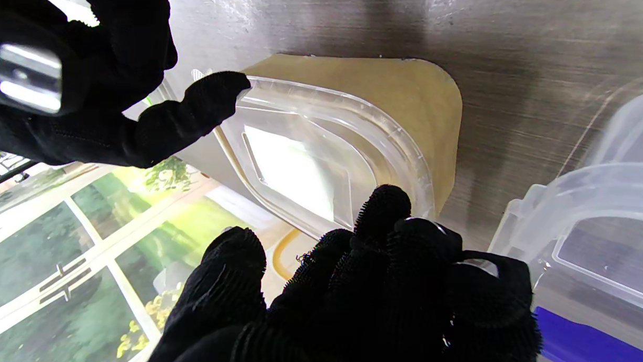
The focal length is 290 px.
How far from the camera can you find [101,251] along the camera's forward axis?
44.3 cm

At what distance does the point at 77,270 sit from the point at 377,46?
52.8cm

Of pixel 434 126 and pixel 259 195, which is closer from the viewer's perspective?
pixel 434 126

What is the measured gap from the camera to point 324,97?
119 mm

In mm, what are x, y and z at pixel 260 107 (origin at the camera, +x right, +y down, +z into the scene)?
(-32, -38, 149)

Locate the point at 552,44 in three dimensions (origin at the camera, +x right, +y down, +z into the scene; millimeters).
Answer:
(81, -48, 104)

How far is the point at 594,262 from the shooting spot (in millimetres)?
147

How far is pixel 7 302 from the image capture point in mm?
399

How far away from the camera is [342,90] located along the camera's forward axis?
120 millimetres

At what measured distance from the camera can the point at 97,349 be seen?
0.300 meters

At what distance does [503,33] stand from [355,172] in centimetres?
7.6

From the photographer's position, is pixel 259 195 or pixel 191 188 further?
pixel 191 188

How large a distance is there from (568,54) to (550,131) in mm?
32

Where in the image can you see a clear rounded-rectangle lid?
[319, 153]

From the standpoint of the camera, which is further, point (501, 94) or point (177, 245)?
point (177, 245)

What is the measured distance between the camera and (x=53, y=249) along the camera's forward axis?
0.479m

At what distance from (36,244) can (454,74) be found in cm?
71.0

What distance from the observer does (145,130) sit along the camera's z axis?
4.73 inches
